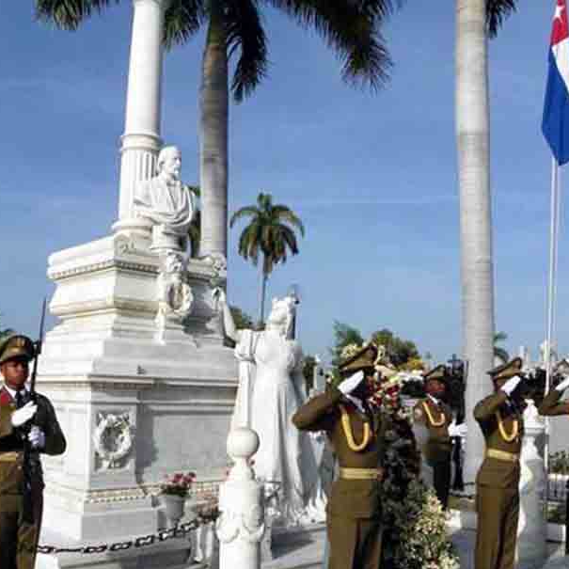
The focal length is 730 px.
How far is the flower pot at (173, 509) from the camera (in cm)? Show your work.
Edges: (172, 494), (172, 528)
Physical size ≈ 32.5 cm
Size in the image = 528 - 494 = 34 px
Depth = focal length · physical size / size in the image = 730 · 32.5 / 34 = 697.8 cm
